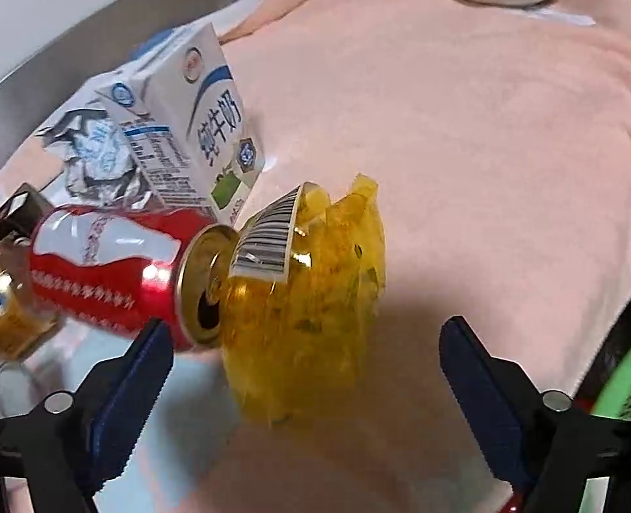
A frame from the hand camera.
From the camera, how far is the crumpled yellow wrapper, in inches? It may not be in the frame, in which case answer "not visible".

5.5

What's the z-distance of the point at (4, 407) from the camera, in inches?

5.3

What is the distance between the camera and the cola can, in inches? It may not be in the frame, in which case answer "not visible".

5.8

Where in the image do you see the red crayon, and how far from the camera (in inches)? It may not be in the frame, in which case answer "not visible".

not visible

